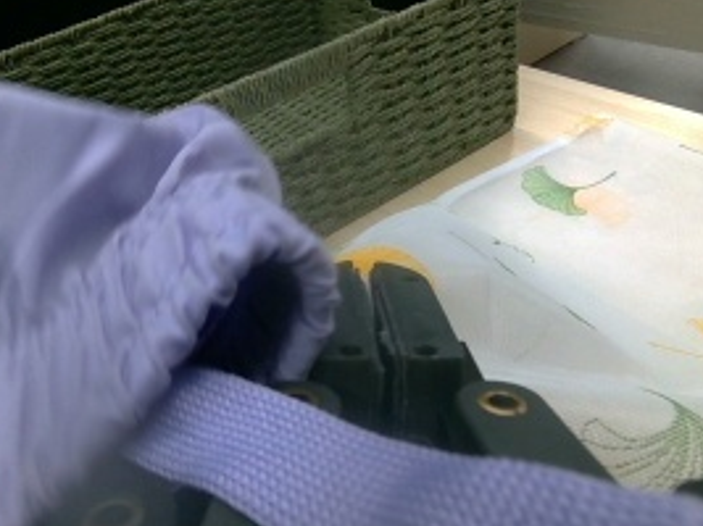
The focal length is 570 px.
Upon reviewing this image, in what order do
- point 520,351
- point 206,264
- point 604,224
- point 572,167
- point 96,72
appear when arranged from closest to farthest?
point 206,264 → point 520,351 → point 604,224 → point 572,167 → point 96,72

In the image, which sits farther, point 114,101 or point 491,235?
point 114,101

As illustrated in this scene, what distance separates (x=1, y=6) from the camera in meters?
0.673

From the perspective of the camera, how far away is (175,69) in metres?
0.525

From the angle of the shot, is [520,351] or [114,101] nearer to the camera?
[520,351]

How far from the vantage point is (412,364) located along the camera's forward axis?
8.0cm

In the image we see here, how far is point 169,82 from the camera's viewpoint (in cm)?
52.7

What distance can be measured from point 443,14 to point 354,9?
0.199 metres

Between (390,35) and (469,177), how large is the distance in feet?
0.385

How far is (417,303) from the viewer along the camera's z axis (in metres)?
0.095

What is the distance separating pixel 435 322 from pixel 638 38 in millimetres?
1556

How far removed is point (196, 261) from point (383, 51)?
0.300 m

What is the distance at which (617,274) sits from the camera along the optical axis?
12.63 inches

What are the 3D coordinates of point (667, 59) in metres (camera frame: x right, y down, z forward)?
(0.797, -0.517, 1.510)

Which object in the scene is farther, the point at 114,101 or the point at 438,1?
the point at 114,101

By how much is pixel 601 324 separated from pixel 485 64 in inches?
8.07

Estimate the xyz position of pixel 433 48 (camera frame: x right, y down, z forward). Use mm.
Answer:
(51, -137, 372)

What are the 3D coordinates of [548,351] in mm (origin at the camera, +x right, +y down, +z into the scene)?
(96, 43, 287)

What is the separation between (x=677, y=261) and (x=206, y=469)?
1.060 ft

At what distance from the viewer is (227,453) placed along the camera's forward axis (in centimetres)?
6.2

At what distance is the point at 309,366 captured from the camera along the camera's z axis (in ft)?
0.270

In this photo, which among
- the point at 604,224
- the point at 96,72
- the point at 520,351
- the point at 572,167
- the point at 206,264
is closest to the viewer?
the point at 206,264

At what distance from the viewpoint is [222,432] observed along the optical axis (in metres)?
0.065
